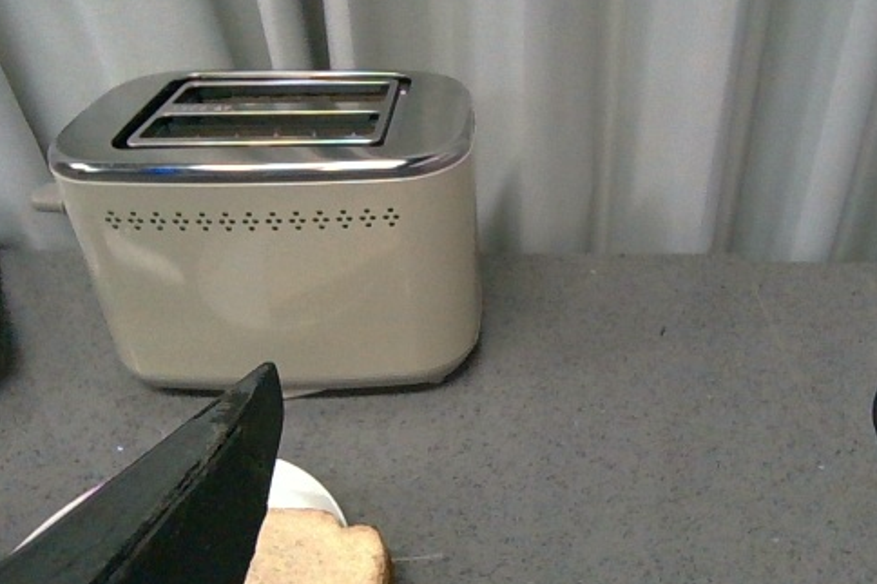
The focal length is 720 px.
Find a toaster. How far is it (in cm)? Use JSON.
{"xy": [267, 233], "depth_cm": 41.3}
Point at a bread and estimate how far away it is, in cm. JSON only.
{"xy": [308, 581], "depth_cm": 34.6}
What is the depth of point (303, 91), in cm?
49.9
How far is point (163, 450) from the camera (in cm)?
7.9
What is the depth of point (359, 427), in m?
0.469
